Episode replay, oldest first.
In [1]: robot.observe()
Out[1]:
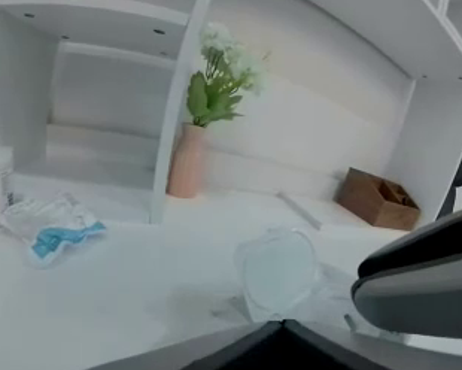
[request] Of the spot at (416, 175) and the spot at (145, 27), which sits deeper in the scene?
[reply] The spot at (416, 175), by depth.
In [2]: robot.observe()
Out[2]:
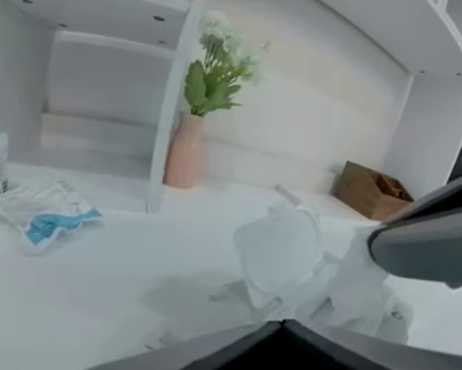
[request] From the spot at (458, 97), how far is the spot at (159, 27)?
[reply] Estimated: 75.0 cm.
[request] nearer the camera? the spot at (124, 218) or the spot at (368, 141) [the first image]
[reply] I'd say the spot at (124, 218).
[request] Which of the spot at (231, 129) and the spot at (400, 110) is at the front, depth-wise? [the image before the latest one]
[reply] The spot at (231, 129) is nearer.
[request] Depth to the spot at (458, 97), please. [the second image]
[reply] It's roughly 43.1 cm from the lens.
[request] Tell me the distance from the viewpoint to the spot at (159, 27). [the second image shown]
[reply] It's 30.0 cm away.
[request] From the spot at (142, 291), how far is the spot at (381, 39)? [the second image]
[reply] 76.7 cm or so.
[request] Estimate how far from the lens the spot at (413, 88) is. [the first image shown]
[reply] It's roughly 58.3 cm from the lens.
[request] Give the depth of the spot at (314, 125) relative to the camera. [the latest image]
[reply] 56.6 cm, roughly.
